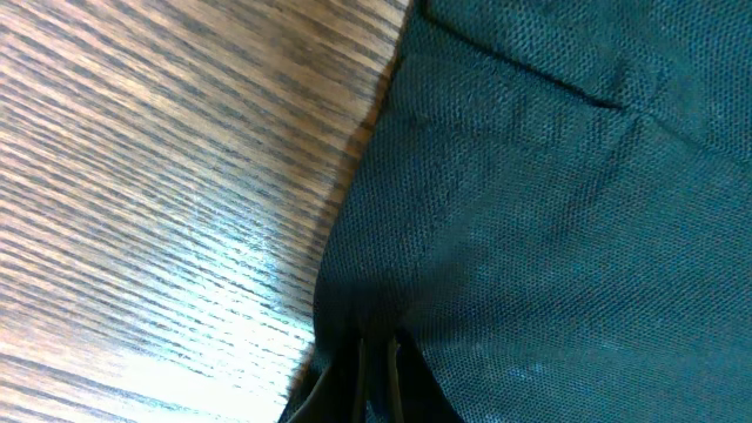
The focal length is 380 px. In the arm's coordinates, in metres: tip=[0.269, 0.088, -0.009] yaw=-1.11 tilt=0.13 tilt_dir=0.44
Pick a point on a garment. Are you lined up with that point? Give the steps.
Garment: pixel (542, 236)
Where the gripper would land: (373, 336)
Error right in the image ≈ 0.041 m
Error up in the image ≈ 0.028 m
Image right, in the arm's axes = (cos(yaw), sin(yaw)) = (cos(-1.11), sin(-1.11)) = (0.445, -0.896)
Image up, in the arm's axes = (-sin(yaw), cos(yaw)) = (0.896, 0.445)
Move = error right × image right + error up × image up = 0.041 × (0.445, -0.896) + 0.028 × (0.896, 0.445) = (0.043, -0.024) m
New position = tip + move = (0.269, 0.088) + (0.043, -0.024) = (0.312, 0.064) m
Distance to move = √(0.043² + (-0.024)²) = 0.049 m
Lined up (within 0.02 m)? 0.049 ≥ 0.02, so no
